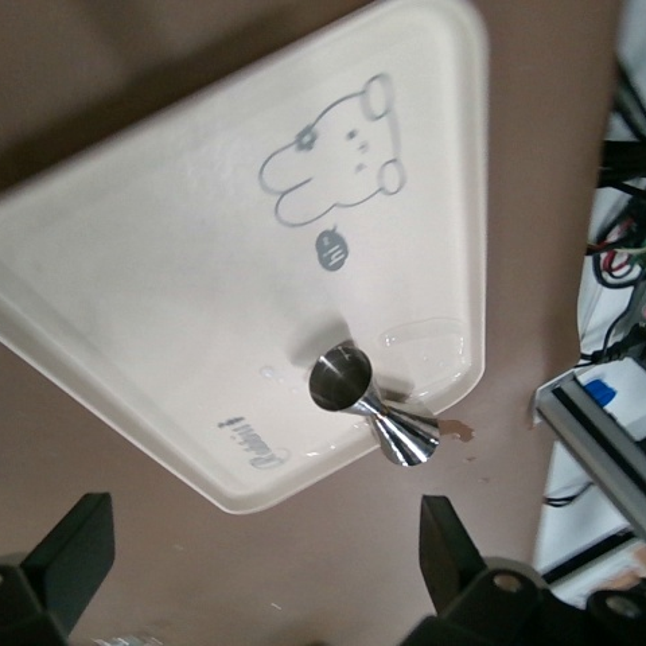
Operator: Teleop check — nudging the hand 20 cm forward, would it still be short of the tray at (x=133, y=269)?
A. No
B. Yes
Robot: A. No
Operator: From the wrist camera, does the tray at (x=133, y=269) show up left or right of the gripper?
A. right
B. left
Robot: B. left
